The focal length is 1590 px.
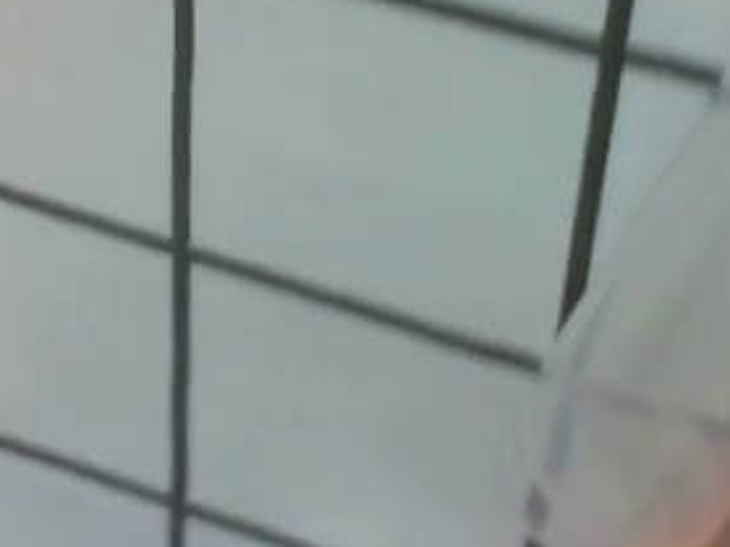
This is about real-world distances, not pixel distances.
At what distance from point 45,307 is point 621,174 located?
3.48 inches

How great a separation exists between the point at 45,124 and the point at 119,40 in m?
0.02

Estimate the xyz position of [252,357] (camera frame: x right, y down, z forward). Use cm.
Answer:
(-1.4, 1.1, 20.4)

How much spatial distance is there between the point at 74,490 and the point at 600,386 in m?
0.09

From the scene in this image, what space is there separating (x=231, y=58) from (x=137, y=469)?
0.226ft

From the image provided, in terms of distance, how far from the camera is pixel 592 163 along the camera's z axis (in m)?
0.17

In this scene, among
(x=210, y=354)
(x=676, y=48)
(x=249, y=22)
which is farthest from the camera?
(x=210, y=354)

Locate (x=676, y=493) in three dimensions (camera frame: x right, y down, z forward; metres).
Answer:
(0.035, 0.025, 0.177)

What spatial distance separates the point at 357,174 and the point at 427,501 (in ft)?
0.15

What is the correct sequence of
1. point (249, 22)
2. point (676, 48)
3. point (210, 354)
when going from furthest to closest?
point (210, 354), point (249, 22), point (676, 48)

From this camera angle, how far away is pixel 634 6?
6.10 inches

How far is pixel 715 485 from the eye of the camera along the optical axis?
0.17 metres

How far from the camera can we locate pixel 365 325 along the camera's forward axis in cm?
19.2

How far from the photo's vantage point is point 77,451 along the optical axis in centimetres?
22.9

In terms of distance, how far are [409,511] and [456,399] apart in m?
0.02

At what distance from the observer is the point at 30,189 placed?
20.8cm

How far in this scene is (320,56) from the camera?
176 millimetres

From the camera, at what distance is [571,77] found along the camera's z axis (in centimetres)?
16.2

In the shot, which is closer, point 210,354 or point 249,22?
point 249,22

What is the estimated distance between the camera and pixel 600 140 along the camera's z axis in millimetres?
164

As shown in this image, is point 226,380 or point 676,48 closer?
point 676,48

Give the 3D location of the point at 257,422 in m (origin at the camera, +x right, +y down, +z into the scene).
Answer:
(-0.014, 0.019, 0.209)

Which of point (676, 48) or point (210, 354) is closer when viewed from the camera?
point (676, 48)
